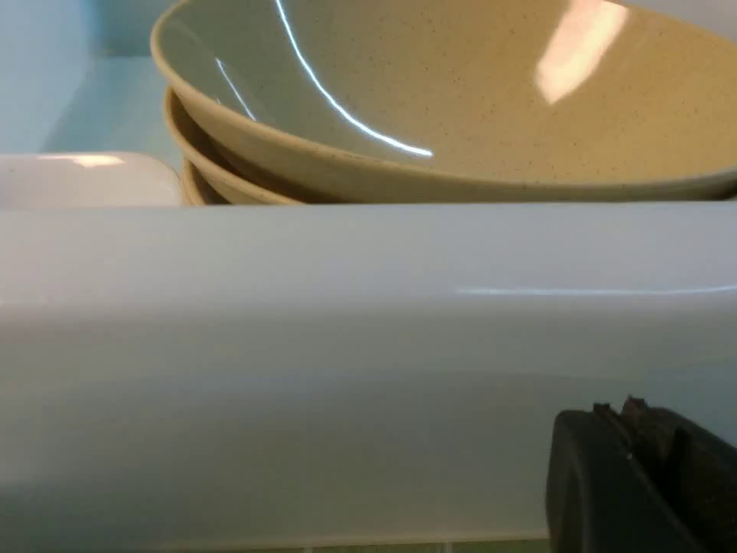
Compute the depth of the spot at pixel column 39, row 368 in camera coordinates. Say it as you would aloud.
twelve centimetres

Guess how far the spot at pixel column 566, row 119 is from the lens. Say it as you would aloud.
thirty-two centimetres

The spot at pixel column 642, row 35 is how far from the camera? Say it as you would aloud.
thirty centimetres

From the viewpoint of this shot, is the spot at pixel column 332, row 241 under 30 centimetres away?
yes

How far into the scene is the spot at pixel column 464, row 345, counting from the camera? Say it as you would aloud.
thirteen centimetres

